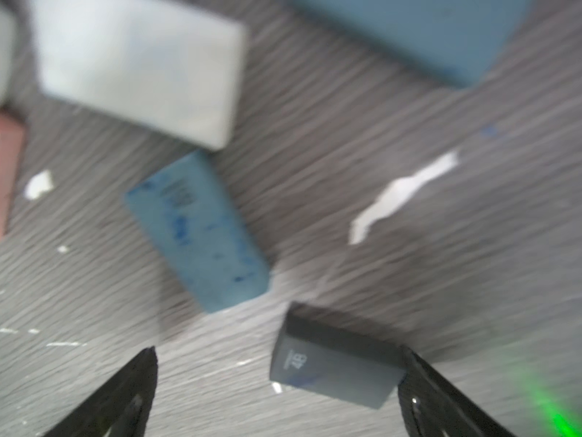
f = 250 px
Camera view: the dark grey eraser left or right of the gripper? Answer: Right.
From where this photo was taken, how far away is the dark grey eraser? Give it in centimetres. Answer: 8.6 cm.
